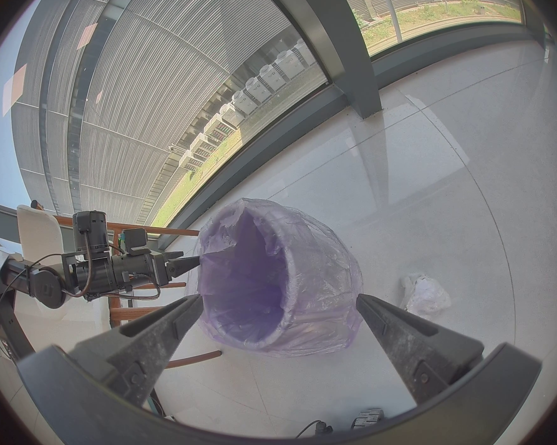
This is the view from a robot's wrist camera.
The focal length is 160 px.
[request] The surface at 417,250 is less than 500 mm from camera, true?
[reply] yes
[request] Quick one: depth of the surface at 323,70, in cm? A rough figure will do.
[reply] 34 cm
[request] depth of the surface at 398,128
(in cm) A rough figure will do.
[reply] 30 cm
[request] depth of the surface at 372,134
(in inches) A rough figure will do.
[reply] 14 in
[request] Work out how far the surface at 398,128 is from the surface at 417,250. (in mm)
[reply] 285 mm
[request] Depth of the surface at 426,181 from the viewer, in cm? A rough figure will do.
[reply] 26 cm
